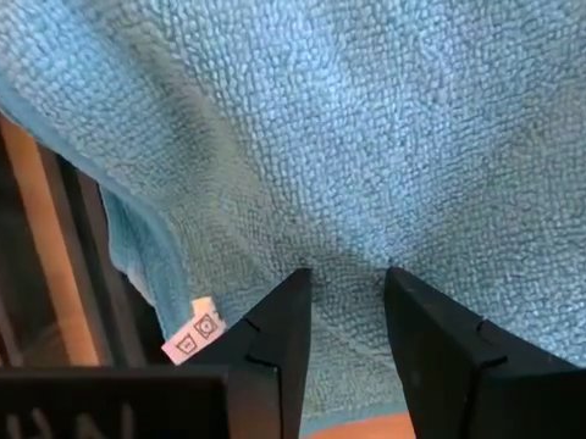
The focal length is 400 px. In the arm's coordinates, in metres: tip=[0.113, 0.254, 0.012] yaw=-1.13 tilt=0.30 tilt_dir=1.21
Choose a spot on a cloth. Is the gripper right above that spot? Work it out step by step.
Cloth: pixel (342, 279)
Where the gripper would land: (347, 290)
Gap right in the picture ~ -0.001 m
Gap up in the picture ~ 0.003 m
Picture right, in the arm's axes = (cos(yaw), sin(yaw)) = (cos(-1.13), sin(-1.13)) = (0.427, -0.904)
Picture up, in the arm's axes = (-sin(yaw), cos(yaw)) = (0.904, 0.427)
Move = gap right * picture right + gap up * picture up = -0.001 * (0.427, -0.904) + 0.003 * (0.904, 0.427) = (0.002, 0.002) m
New position = tip + move = (0.113, 0.254) + (0.002, 0.002) = (0.115, 0.256) m
Distance to move = sqrt(0.002**2 + 0.002**2) = 0.003 m
Lined up (within 0.02 m)? 0.003 < 0.02, so yes
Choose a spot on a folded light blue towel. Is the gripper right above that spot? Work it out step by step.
Folded light blue towel: pixel (336, 244)
Where the gripper would land: (347, 290)
Gap right in the picture ~ -0.003 m
Gap up in the picture ~ 0.013 m
Picture right, in the arm's axes = (cos(yaw), sin(yaw)) = (cos(-1.13), sin(-1.13)) = (0.427, -0.904)
Picture up, in the arm's axes = (-sin(yaw), cos(yaw)) = (0.904, 0.427)
Move = gap right * picture right + gap up * picture up = -0.003 * (0.427, -0.904) + 0.013 * (0.904, 0.427) = (0.010, 0.008) m
New position = tip + move = (0.113, 0.254) + (0.010, 0.008) = (0.123, 0.262) m
Distance to move = sqrt(0.010**2 + 0.008**2) = 0.013 m
Lined up (within 0.02 m)? 0.013 < 0.02, so yes
